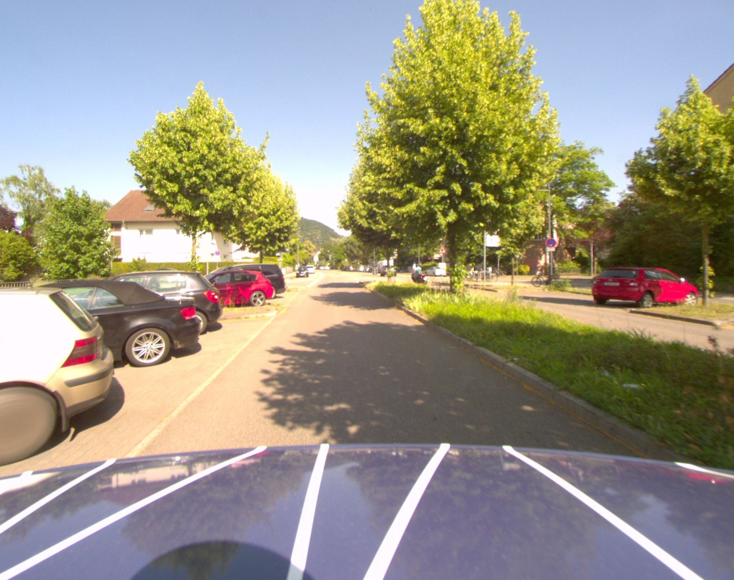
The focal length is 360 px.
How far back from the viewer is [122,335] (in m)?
5.00

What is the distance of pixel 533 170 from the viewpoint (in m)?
10.3

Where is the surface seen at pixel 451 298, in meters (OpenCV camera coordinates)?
(2.43, 0.23, 11.20)

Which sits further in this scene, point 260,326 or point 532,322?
point 260,326

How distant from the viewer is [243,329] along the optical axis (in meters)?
9.39

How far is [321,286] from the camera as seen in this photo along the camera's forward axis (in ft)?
90.3

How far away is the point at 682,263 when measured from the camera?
72.0 feet

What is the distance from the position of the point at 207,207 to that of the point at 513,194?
895 centimetres

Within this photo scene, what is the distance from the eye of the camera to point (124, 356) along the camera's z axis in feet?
16.5

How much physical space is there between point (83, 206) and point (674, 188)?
28.7m

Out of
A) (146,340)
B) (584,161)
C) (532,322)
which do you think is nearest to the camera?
(146,340)

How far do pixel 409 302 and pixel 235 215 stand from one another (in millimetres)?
6005

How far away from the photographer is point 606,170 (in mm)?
43219

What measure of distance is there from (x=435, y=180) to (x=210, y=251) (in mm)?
38171

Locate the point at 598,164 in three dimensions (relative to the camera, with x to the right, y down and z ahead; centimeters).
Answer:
(2668, -1480, 4455)

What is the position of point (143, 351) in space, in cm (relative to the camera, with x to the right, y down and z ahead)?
(-353, 97, 526)

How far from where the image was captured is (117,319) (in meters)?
5.03

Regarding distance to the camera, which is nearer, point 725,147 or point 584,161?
point 725,147

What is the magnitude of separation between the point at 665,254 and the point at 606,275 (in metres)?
11.0

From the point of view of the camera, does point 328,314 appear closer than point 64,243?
Yes

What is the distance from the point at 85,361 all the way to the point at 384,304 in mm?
11429

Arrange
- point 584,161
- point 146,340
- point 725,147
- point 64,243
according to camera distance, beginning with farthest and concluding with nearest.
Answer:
point 584,161
point 64,243
point 725,147
point 146,340

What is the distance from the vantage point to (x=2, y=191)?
43.2 meters
